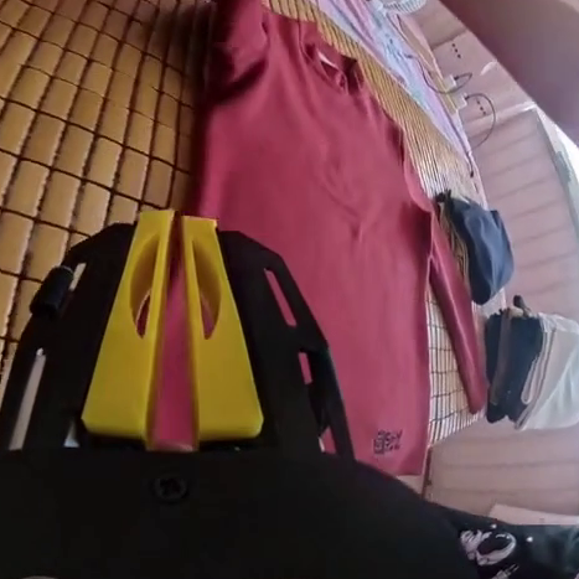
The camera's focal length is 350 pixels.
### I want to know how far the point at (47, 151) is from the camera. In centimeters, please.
17.0cm.

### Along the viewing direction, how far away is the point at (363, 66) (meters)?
0.635m.

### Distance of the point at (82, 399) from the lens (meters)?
0.060m.

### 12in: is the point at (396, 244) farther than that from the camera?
Yes.

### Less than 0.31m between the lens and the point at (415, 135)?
No.

